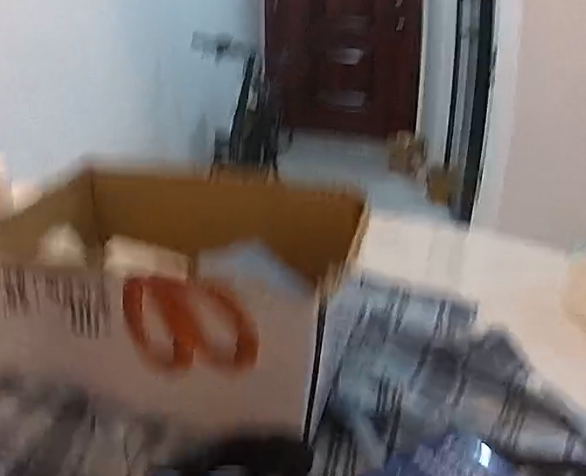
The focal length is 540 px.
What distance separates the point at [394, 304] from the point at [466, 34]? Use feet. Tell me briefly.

Roughly 8.9 feet in a straight line.

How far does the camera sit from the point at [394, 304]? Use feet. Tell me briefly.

Roughly 1.3 feet from the viewpoint.

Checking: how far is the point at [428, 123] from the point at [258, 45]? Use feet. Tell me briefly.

Roughly 4.4 feet.

